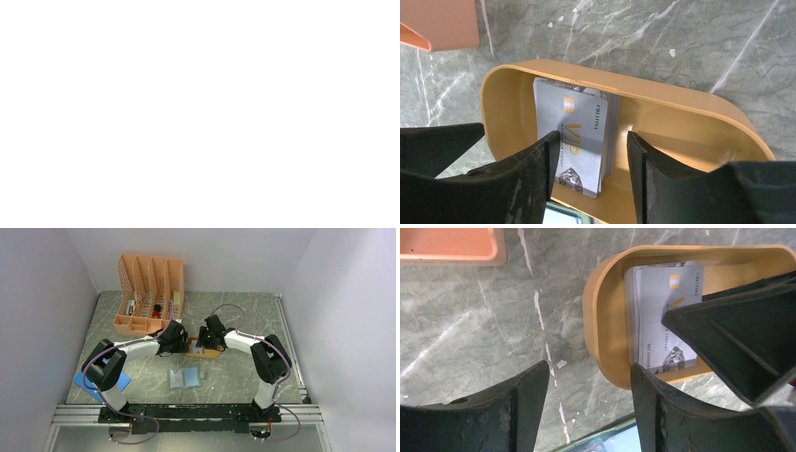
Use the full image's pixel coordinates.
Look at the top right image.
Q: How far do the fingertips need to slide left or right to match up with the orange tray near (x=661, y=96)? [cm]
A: 3.7 centimetres to the right
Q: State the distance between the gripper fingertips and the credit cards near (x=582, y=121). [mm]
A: Approx. 18 millimetres
